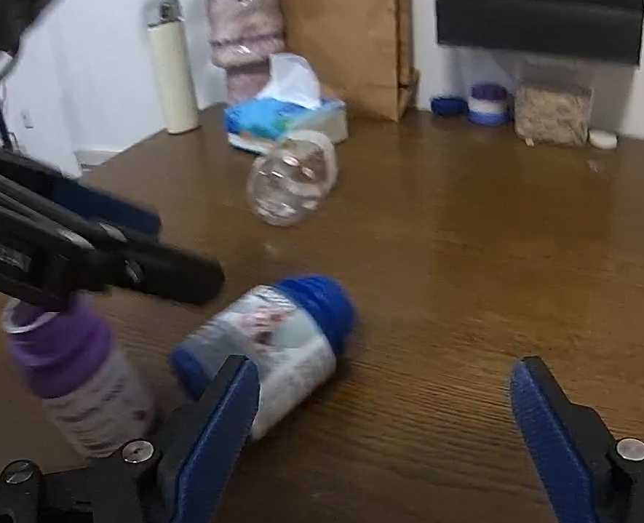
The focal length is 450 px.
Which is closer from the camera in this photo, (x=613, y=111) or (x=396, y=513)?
(x=396, y=513)

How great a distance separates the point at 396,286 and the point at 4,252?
0.27 metres

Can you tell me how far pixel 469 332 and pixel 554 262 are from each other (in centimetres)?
10.4

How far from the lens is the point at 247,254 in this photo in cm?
38.3

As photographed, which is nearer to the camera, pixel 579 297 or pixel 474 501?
pixel 474 501

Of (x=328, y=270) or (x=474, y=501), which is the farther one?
(x=328, y=270)

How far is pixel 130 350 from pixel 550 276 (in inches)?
12.44

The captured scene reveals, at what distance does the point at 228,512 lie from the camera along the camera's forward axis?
198 mm

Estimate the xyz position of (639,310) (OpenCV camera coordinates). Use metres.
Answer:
(0.220, 0.038, 0.255)

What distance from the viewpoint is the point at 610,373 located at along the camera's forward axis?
22.2cm

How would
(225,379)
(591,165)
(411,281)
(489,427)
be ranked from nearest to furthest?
1. (225,379)
2. (489,427)
3. (411,281)
4. (591,165)

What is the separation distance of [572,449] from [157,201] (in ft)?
1.65

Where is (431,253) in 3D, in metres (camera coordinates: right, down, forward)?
(0.087, -0.006, 0.348)

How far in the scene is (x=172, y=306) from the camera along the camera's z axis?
0.34 meters

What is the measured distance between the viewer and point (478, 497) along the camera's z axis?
0.18m

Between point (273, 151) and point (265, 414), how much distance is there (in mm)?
263

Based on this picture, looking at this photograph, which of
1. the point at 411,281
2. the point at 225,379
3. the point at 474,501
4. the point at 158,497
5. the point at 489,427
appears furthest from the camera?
the point at 411,281

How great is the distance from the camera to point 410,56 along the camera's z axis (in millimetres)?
624

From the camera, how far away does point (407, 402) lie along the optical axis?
0.24 metres

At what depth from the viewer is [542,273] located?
1.009 feet

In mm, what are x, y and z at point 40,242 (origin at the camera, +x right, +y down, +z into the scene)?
(-73, -4, 99)

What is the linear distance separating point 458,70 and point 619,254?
16.30 inches

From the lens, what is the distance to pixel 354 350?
27.7cm
